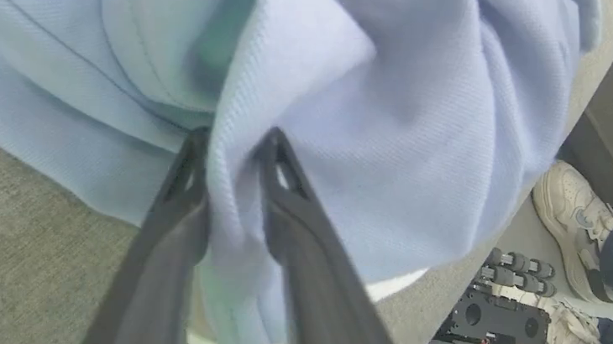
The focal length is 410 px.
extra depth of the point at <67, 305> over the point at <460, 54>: 0.024 m
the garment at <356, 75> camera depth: 0.116 m
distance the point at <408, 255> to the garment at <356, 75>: 0.055 m
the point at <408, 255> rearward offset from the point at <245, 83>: 0.049 m
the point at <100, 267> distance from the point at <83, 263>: 0.006 m
